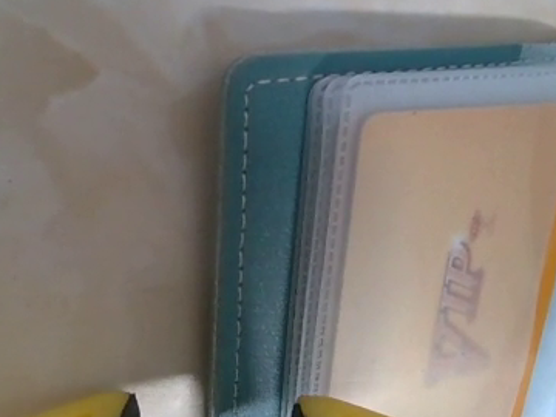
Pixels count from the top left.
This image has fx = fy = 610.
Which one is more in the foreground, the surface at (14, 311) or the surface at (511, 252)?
The surface at (14, 311)
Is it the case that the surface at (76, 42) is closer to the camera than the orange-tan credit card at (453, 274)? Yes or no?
Yes
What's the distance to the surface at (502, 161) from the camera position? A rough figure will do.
112 mm
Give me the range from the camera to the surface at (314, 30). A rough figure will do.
92 mm
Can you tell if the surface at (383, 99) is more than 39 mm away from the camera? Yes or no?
Yes
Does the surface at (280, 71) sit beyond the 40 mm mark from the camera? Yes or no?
Yes
